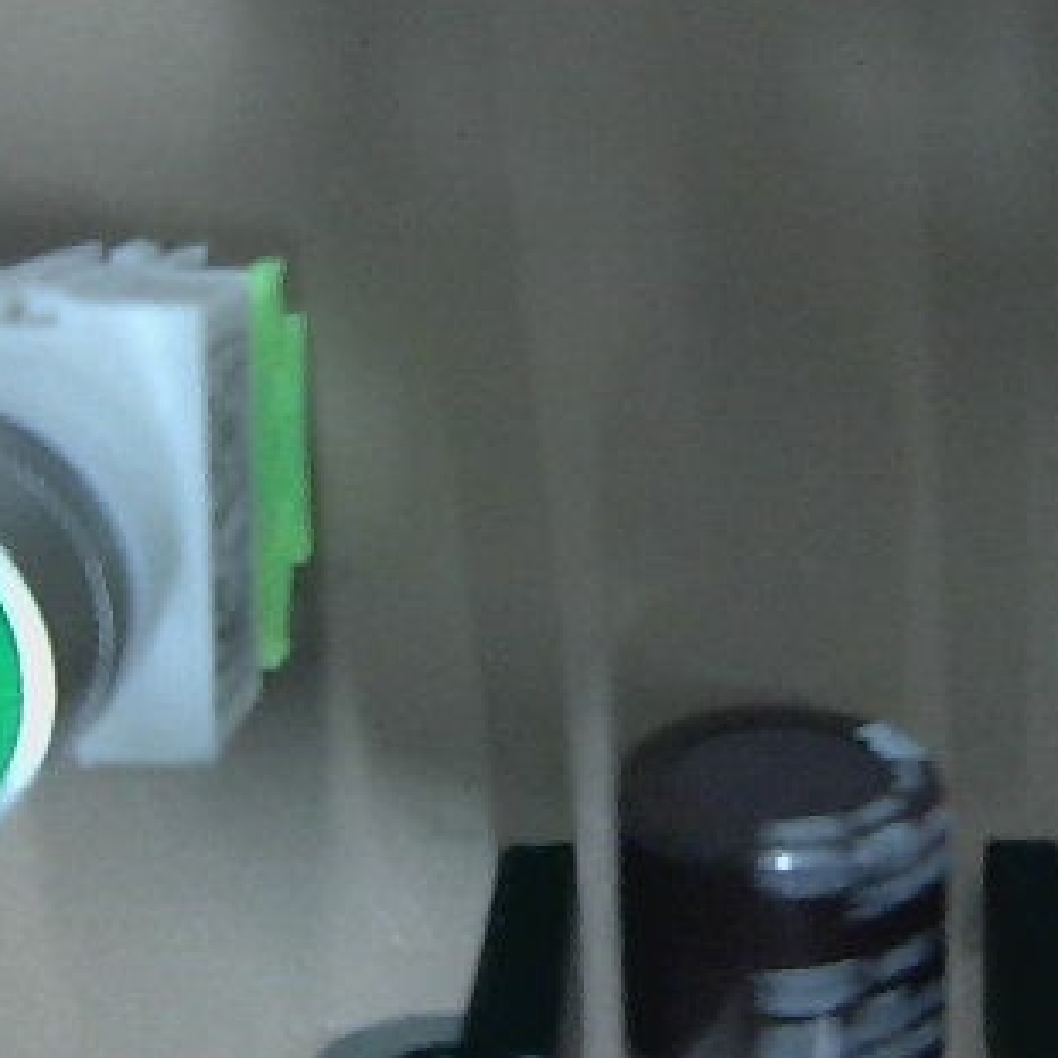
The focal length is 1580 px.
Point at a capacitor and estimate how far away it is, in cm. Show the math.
Position in the image: (786, 827)
Edges: (622, 945), (943, 945)
Size in pixels = 943 - 622 = 321 px
True size ≈ 2.9 cm
Depth = focal length × true size / size in pixels = 1580 × 2.9 / 321 = 14.3 cm
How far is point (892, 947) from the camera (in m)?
0.136
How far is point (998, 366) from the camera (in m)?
0.149
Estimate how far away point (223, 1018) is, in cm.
16.4
